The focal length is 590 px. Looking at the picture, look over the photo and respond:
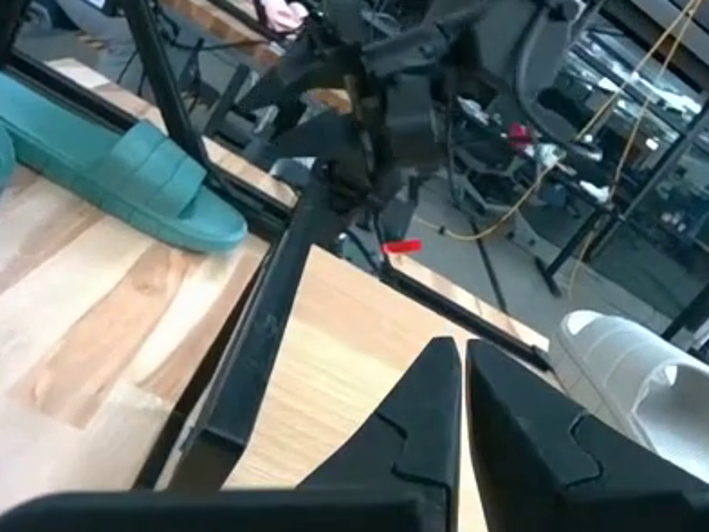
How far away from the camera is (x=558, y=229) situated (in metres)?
4.834

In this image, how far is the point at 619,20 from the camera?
175.03 inches

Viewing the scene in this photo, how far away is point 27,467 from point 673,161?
16.813 feet

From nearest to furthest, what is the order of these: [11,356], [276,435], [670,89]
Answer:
[276,435] < [11,356] < [670,89]

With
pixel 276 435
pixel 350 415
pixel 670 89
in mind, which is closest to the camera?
pixel 276 435

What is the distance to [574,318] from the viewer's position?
0.392 metres

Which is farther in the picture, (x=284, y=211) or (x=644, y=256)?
(x=644, y=256)

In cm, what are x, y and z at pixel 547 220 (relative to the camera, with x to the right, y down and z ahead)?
(163.6, -38.3, 483.7)

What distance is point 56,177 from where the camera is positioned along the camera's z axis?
0.523 m

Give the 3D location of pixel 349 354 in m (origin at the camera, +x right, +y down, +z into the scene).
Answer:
(-0.002, 0.038, 0.255)

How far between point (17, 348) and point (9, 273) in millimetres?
71

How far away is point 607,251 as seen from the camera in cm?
476.8

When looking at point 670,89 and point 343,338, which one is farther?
point 670,89

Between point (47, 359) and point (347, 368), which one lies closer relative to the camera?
point (347, 368)

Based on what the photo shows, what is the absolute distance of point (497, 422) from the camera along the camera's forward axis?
81mm

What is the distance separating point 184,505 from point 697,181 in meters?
5.306

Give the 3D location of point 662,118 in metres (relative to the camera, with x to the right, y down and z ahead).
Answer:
(2.496, -1.201, 4.495)

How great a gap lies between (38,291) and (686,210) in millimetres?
5095

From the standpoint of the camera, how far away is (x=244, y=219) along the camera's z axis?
2.117 feet

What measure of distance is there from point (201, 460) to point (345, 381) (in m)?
0.105

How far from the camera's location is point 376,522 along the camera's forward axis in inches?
1.38

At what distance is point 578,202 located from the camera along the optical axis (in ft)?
15.564

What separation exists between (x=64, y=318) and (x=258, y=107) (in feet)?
0.622
